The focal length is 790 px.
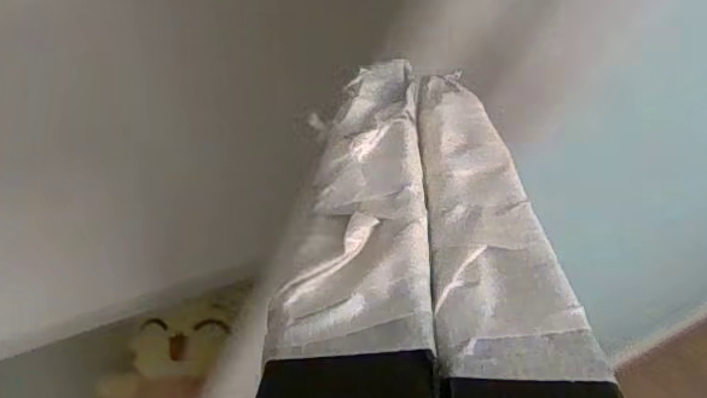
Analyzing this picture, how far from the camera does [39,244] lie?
410mm

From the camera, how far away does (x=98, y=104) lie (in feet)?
1.565

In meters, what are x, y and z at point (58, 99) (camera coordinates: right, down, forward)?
(-0.180, -0.061, 0.470)

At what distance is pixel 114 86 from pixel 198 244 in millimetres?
127

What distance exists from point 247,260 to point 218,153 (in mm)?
79

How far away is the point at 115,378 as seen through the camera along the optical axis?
0.865 metres

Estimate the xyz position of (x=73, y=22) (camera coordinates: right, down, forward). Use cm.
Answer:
(-18.8, -11.8, 51.2)

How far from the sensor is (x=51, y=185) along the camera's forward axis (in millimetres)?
432

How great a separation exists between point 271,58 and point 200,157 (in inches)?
4.38

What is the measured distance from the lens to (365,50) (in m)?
0.595

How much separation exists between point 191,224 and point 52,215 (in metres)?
0.075

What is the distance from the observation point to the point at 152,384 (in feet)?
2.887

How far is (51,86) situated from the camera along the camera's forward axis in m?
0.474

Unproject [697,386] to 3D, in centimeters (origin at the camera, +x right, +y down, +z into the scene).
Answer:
(54.7, 29.6, 129.2)

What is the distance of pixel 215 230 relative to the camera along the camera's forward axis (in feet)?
1.481

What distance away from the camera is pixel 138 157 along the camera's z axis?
0.463 meters
